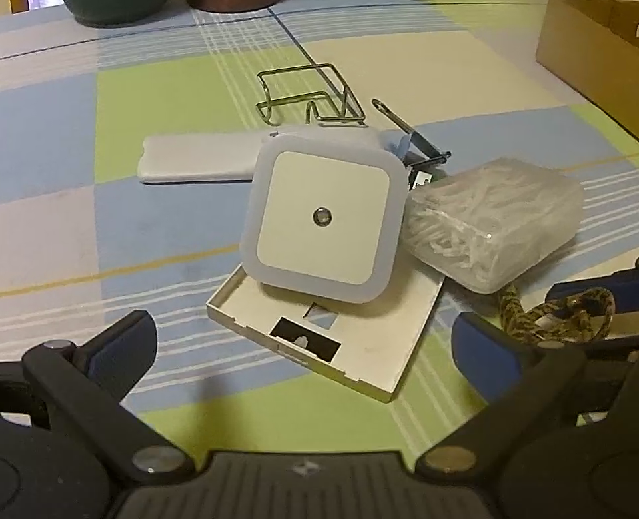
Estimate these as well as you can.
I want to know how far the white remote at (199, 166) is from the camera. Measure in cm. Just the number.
26.9
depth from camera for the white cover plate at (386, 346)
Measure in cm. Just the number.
20.8
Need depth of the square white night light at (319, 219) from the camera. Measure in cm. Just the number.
20.5
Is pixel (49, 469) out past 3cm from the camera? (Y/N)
Y
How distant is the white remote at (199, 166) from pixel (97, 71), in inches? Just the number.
6.7
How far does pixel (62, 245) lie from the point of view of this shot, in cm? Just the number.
23.2
